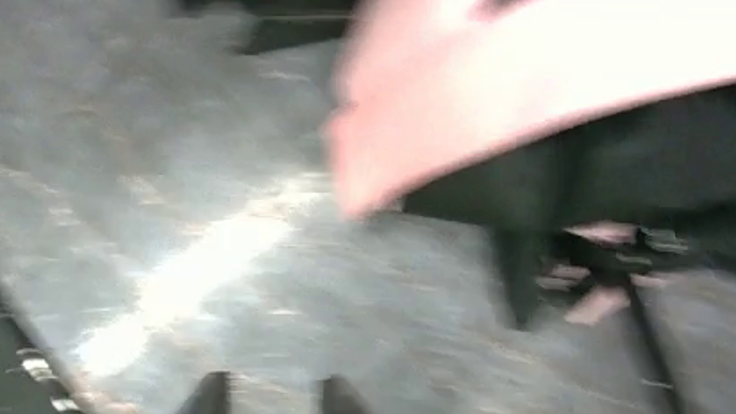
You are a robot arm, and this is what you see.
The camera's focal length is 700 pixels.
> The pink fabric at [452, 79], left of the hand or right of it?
Right.
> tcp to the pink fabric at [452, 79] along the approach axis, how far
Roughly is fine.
6 cm.
